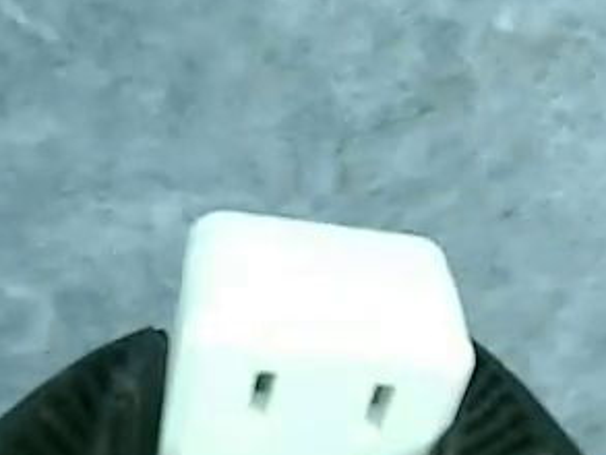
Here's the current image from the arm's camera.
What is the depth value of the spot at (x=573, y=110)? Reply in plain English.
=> Maybe 0.153 m.
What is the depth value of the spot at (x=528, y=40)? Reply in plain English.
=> About 0.148 m.
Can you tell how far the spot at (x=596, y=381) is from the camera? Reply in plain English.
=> About 0.176 m.
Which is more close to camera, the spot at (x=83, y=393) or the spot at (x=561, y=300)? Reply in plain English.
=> It looks like the spot at (x=83, y=393) is nearer.
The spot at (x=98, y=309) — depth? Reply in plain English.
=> The spot at (x=98, y=309) sits about 0.167 m away.
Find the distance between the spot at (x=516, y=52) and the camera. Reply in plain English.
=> Approximately 0.149 m.
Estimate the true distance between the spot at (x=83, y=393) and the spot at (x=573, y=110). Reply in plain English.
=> Approximately 0.091 m.
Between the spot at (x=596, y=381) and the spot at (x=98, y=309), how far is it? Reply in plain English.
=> Estimated: 0.092 m.
